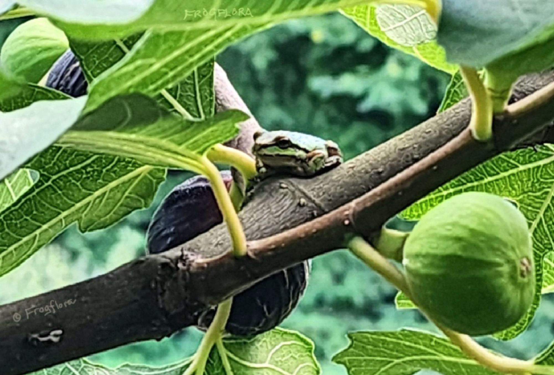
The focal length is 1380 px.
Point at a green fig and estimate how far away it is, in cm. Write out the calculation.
Pixel: (471, 264)
Endpoints: (460, 194), (482, 334)
Size in the image = √((482 − 460)² + (334 − 194)²) = 142 px
Physical size ≈ 4.5 cm
Depth = focal length × physical size / size in the image = 1380 × 4.5 / 142 = 43.7 cm
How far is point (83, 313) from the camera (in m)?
0.47
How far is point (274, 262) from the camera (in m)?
0.46
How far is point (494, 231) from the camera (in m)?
0.44
